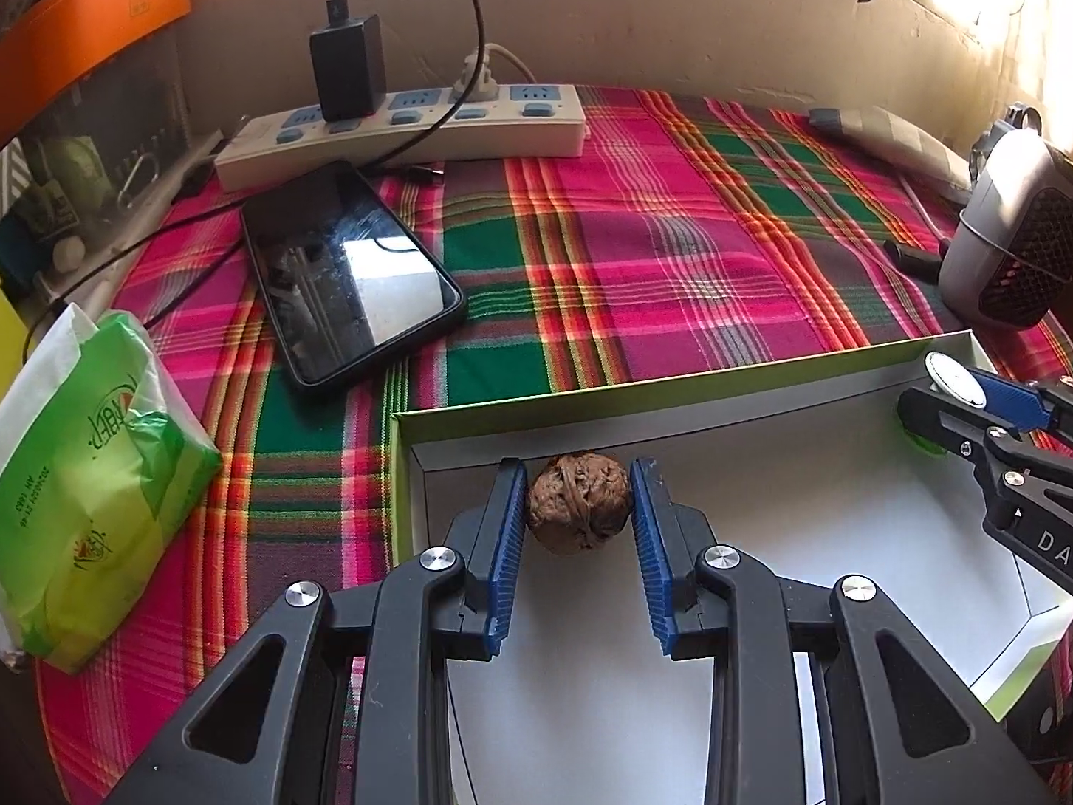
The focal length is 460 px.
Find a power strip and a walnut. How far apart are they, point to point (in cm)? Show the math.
Power strip: pixel (530, 117), depth ~ 24.5 cm
Walnut: pixel (579, 501), depth ~ 10.0 cm
Gap in the image plane ~ 17.7 cm
Depth gap = 24.5 - 10.0 = 14.5 cm
Total distance = sqrt(gap in the image plane**2 + depth gap**2) = sqrt(17.7**2 + 14.5**2) = 22.9 cm
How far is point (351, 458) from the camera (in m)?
0.134
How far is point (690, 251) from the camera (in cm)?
21.0
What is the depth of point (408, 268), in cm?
17.7
